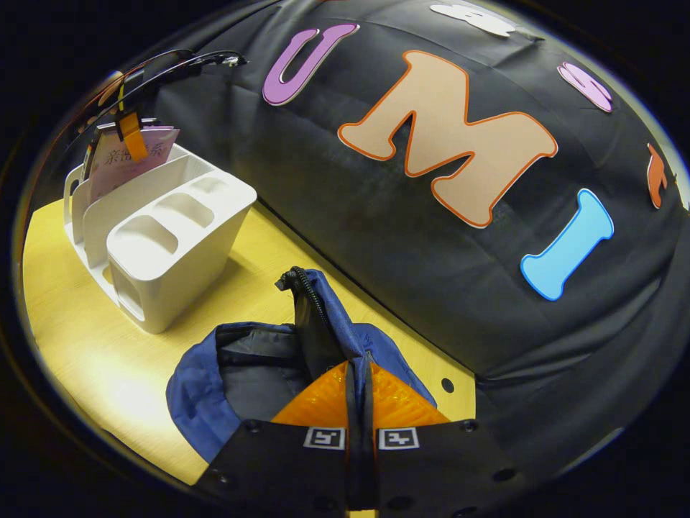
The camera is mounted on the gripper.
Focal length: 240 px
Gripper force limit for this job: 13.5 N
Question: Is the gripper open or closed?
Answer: The gripper looks nearly closed, with its fingers close together.

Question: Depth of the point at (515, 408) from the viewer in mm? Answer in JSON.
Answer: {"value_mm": 437}

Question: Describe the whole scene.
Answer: A wide fisheye view shows a gripper with orange fingers over a yellowish tabletop, with a dark blue fabric item at its fingers. A white organizer with slots stands on the left, holding a pinkish paper or packet. Behind the table, a black cloth is decorated with large colourful letters.

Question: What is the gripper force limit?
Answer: 13.5 N

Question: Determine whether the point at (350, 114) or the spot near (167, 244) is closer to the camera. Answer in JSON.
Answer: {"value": "spot near (167, 244)"}

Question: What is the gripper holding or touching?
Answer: A dark blue zippered fabric pouch

